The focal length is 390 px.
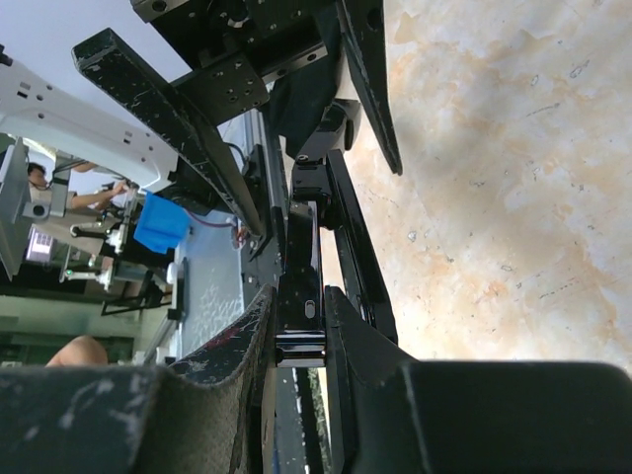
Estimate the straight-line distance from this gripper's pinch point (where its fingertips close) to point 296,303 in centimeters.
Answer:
1.5

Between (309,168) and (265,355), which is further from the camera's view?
(309,168)

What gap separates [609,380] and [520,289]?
205 mm

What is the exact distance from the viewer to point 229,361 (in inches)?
3.06

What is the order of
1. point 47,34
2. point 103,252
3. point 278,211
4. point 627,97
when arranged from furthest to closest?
1. point 103,252
2. point 47,34
3. point 278,211
4. point 627,97

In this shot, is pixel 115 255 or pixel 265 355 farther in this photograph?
pixel 115 255

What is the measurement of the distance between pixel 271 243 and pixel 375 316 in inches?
16.07

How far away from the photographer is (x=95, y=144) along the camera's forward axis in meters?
0.426

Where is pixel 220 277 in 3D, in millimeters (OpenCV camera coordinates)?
(-170, 67, 691)

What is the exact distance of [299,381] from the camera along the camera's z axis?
405 mm

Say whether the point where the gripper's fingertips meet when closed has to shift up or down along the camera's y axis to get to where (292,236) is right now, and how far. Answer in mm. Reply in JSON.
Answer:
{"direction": "up", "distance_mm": 22}

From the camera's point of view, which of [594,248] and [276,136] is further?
[276,136]

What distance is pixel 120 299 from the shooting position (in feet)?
10.560

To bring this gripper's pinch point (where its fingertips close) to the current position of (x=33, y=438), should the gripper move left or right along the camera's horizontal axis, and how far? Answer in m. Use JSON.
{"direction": "left", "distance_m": 0.018}

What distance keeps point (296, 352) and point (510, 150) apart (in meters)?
0.194

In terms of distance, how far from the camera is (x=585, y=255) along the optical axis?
0.191 meters

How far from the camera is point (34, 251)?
11.562ft

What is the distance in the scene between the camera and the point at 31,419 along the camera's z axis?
0.100ft

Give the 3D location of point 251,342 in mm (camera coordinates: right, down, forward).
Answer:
(-15, 24, 90)

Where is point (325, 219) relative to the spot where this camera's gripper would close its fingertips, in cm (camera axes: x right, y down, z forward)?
(0.8, -3.0, 4.2)

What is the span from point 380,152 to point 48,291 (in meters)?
4.953

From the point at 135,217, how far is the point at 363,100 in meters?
3.218

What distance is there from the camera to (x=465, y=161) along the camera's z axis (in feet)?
0.879

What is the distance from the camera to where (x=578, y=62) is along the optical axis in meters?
0.211

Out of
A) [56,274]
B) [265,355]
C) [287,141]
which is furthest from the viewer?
[56,274]

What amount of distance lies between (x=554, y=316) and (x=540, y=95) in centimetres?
12.9

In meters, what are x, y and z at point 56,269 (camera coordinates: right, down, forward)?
(-2.566, 0.285, 3.793)
